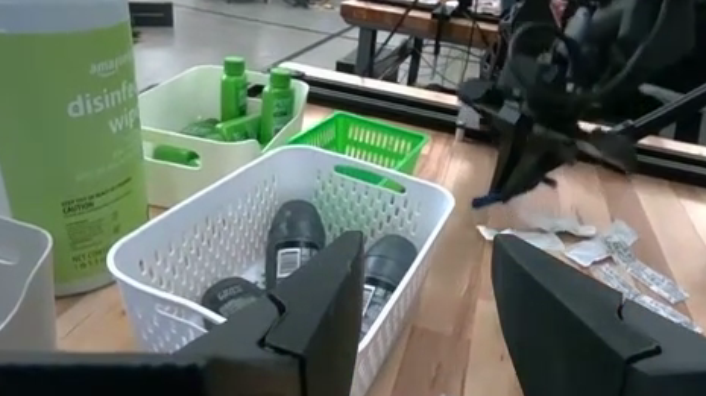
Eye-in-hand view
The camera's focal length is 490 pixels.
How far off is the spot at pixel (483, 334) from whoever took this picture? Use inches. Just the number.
14.1
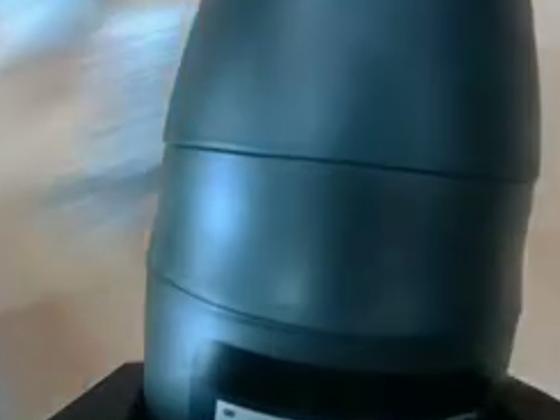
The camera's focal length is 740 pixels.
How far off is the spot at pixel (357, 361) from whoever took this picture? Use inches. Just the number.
3.0
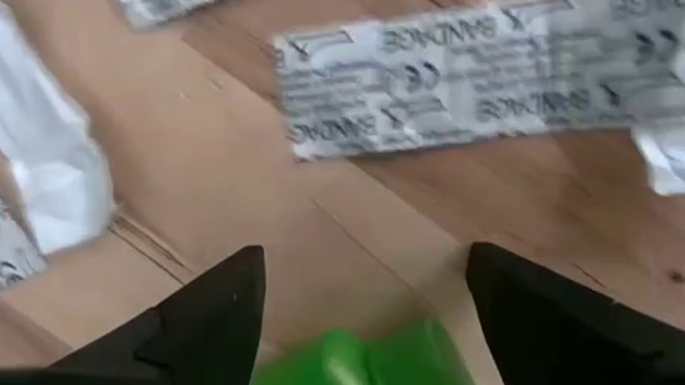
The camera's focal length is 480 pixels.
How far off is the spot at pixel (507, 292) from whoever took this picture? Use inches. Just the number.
3.5
